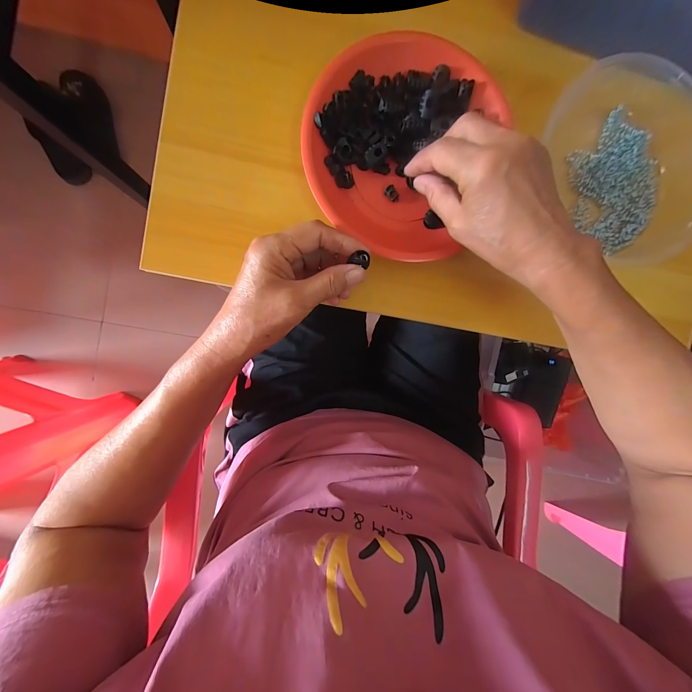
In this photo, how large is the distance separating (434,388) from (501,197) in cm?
26.4

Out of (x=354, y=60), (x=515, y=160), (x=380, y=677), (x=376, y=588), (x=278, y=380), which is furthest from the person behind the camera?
(x=278, y=380)

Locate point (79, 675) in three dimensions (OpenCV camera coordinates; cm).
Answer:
(-12.6, 15.6, 13.8)

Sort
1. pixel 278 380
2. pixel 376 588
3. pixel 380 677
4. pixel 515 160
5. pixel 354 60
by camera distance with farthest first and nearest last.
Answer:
1. pixel 278 380
2. pixel 354 60
3. pixel 515 160
4. pixel 376 588
5. pixel 380 677

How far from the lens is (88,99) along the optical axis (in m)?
0.699

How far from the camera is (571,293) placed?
204 millimetres

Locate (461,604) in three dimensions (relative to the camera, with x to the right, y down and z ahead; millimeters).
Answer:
(66, 148, 167)

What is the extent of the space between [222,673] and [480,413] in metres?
0.402

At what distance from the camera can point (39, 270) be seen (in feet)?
3.449

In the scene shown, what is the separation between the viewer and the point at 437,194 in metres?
0.241

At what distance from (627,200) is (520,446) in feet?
0.980

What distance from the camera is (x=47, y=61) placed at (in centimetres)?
67.1

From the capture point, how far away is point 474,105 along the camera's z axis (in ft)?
0.908

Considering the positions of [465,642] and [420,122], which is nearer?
[465,642]

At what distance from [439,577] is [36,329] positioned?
140.0cm

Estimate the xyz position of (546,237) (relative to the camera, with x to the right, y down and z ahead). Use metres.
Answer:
(0.137, -0.074, 0.199)

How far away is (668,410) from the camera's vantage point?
215 millimetres

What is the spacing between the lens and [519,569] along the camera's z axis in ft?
0.619

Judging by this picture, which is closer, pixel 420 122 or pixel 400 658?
pixel 400 658

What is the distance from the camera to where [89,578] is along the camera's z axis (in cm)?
18.6

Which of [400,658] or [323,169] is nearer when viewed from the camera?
[400,658]

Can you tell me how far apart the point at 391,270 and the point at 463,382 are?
21.0cm

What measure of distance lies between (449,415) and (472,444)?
0.051m
